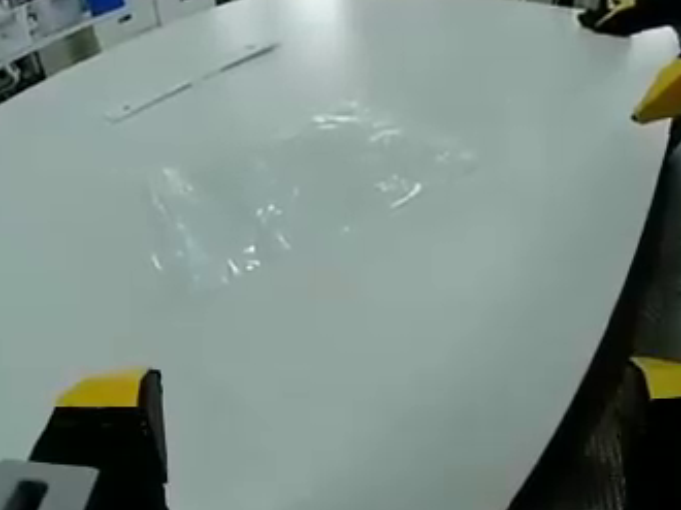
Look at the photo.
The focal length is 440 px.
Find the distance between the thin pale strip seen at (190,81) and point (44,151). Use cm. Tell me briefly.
25.0 cm
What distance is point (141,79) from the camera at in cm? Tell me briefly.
About 66.1 cm.
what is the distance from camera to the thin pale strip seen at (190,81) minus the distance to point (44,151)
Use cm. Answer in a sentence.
Depth difference is 9.5 cm.
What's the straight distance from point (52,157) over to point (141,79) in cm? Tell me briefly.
25.7 cm
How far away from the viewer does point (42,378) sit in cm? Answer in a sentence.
Point (42,378) sits about 22.7 cm away.
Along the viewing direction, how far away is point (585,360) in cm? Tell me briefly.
Around 18.9 cm.
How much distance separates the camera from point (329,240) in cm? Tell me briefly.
Roughly 29.0 cm from the viewpoint.
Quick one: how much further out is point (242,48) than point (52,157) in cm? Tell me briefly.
Something like 20.8 cm.
